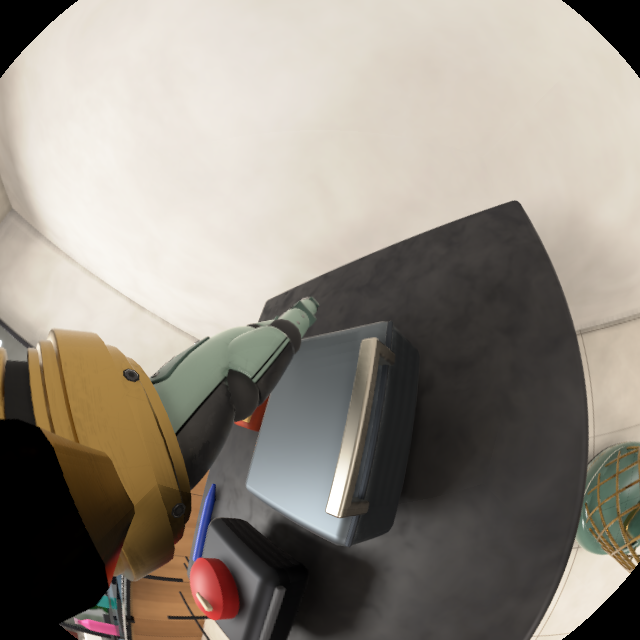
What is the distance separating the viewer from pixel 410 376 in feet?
0.490

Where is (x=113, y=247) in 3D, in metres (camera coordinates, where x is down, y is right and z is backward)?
(-0.385, -1.098, -0.913)

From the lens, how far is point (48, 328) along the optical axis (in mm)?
951

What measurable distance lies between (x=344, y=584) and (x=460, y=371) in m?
0.205

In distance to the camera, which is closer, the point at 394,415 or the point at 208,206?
the point at 394,415

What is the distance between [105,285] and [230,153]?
1719 mm

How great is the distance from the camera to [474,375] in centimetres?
15.1

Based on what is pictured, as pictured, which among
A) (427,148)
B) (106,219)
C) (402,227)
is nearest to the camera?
(427,148)

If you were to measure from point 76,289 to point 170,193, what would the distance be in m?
1.508

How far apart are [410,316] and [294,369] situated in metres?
0.121

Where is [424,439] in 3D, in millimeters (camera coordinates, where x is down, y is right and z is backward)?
(89, 78, -154)

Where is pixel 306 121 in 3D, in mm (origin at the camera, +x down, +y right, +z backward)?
(-401, -27, -373)

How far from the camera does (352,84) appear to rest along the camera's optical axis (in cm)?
28.6

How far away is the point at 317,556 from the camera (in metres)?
0.144

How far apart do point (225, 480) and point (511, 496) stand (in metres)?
0.357

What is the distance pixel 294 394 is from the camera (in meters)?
0.169

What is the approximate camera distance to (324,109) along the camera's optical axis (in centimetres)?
34.3

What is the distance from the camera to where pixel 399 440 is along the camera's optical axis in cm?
12.7

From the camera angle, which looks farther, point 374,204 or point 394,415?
point 374,204

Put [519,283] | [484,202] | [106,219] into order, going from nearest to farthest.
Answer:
[519,283]
[484,202]
[106,219]

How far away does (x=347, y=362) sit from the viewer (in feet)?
0.491

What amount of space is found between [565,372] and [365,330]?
0.147 meters
